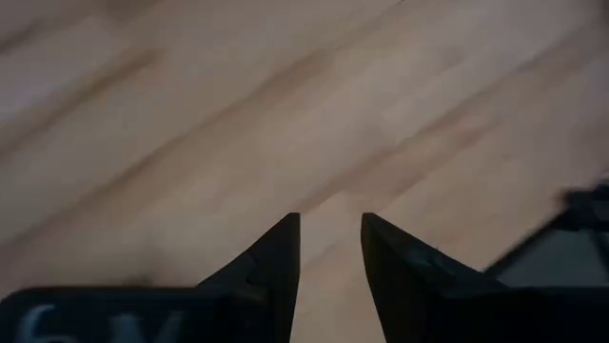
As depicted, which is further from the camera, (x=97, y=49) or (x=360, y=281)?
(x=360, y=281)

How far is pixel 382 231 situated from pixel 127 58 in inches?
12.00

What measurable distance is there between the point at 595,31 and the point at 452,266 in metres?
0.52

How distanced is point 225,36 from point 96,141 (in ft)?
0.52

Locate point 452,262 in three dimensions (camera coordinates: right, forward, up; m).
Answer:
(0.032, 0.068, -0.020)

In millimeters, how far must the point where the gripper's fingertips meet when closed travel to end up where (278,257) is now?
43

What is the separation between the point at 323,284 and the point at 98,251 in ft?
0.77

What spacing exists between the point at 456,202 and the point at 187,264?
1.047ft

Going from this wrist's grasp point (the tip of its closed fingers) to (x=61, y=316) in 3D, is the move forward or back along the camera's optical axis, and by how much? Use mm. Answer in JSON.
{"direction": "back", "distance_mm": 76}

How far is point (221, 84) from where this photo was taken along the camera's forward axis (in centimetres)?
30.9

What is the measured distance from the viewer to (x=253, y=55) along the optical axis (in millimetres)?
313

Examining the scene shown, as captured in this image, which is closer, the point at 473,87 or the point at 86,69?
the point at 86,69

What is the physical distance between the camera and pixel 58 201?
0.942 ft

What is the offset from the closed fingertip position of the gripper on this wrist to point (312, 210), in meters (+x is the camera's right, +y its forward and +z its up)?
(-0.004, 0.231, -0.020)

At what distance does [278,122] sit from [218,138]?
64 millimetres

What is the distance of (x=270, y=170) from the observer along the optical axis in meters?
0.33

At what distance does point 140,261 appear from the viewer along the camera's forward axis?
30.7 cm

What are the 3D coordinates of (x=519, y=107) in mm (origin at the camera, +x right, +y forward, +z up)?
(269, 387, 85)

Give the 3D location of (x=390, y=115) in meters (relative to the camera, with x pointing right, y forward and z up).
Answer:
(0.095, 0.351, 0.067)

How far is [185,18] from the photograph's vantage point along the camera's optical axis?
296 millimetres

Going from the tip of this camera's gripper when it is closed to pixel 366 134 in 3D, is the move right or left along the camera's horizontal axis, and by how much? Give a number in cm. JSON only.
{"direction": "right", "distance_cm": 5.7}

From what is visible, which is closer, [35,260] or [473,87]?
[35,260]

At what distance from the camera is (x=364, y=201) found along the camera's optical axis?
0.35 metres

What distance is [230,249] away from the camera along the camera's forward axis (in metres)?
0.33

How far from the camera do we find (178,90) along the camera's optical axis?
0.30m
